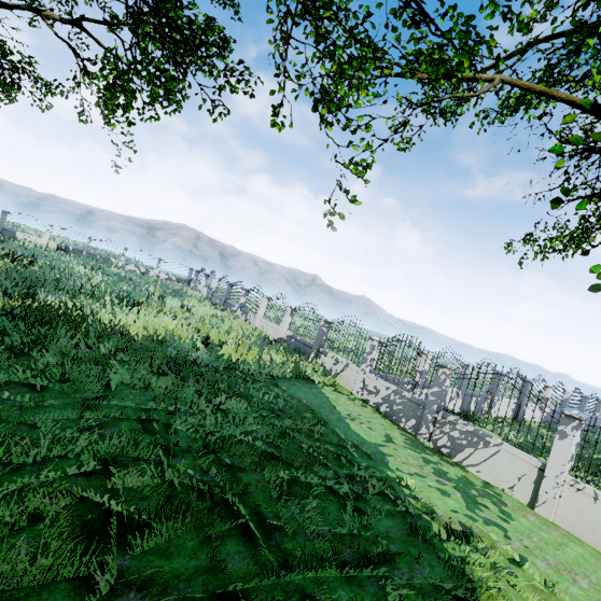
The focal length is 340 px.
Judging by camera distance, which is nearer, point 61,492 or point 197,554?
point 197,554

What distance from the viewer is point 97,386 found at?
22.2 feet

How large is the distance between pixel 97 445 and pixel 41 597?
236 cm

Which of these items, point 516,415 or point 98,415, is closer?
point 98,415

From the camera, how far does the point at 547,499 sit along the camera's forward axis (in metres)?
7.44

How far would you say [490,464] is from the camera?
340 inches

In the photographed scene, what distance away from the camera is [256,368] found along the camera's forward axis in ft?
37.9

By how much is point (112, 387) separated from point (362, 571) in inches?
216

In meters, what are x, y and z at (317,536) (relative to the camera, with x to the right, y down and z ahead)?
(0.22, 3.04, 4.51)

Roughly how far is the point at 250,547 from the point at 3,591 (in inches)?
85.4

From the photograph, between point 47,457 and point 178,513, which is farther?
point 47,457

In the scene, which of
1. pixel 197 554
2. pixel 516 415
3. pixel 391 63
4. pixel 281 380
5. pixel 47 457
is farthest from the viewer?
pixel 516 415

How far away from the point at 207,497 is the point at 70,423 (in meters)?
2.52

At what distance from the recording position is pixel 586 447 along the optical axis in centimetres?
1703

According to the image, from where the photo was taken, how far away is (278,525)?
14.8 feet

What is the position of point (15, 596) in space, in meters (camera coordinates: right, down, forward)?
(-2.20, 2.29, 2.81)

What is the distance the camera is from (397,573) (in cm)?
429

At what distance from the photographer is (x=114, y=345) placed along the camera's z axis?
9.53m

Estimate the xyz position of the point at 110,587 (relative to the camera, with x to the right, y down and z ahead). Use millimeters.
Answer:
(-1629, 2467, 3091)

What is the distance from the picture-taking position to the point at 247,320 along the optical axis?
22.4m

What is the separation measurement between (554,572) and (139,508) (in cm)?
617

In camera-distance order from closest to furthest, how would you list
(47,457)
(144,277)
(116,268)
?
(47,457) < (116,268) < (144,277)

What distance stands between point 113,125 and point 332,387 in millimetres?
13533
